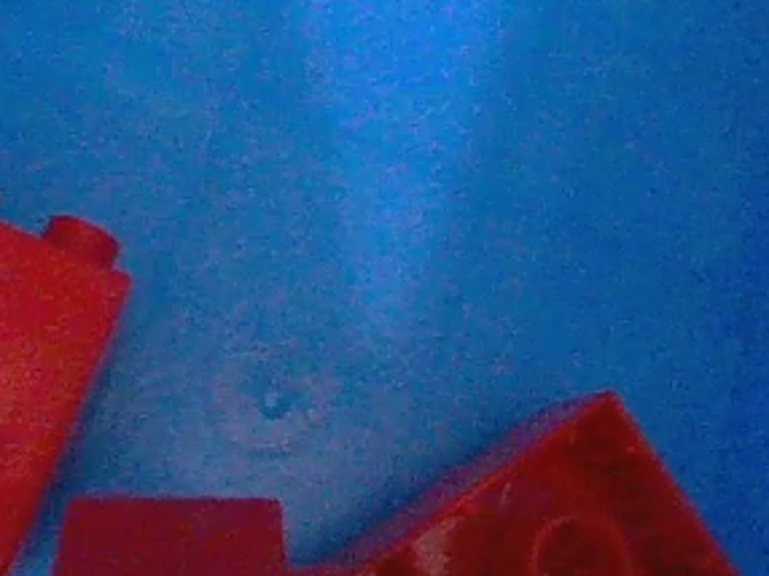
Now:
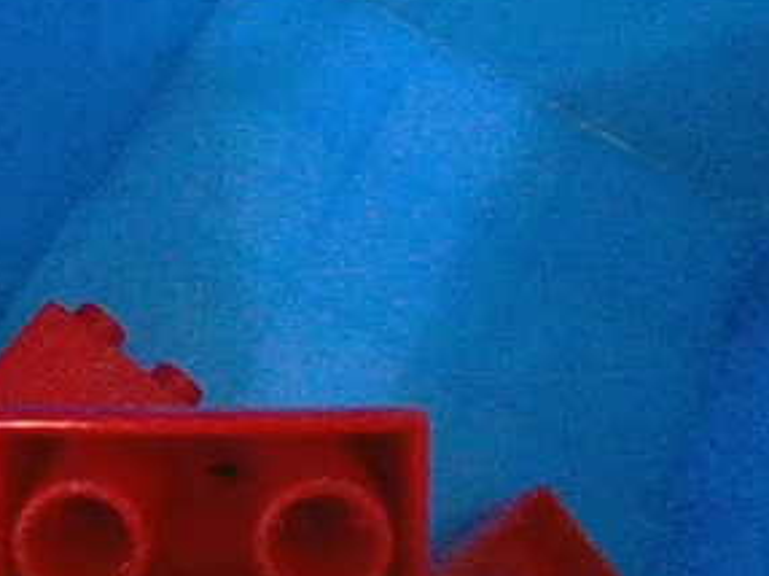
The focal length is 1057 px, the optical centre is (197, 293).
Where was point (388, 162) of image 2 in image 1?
out of view
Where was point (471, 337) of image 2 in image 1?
[485, 133]
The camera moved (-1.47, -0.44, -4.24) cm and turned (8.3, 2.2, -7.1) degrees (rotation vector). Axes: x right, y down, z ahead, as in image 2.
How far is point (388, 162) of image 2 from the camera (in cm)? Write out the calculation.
In image 1: out of view, so can't triangulate
Depth ≈ 21.7 cm
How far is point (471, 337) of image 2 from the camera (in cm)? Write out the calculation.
In image 1: (485, 133)
Lens distortion: small
With the camera's turn undone = (485, 133) rotated by (-8.3, -2.2, 7.1) degrees = (447, 321)
Parallax in x = 447 - 471 = -24 px
Pixels from centre = 447 - 197 = 250 px
Depth = (focal length * move right - pixels from centre * move ahead) / parallax = (1057 * (-1.47) - 250 * (-4.24)) / (-24) = (-1553.79 - (-1060)) / (-24) = -493.79 / (-24) = 20.6 cm
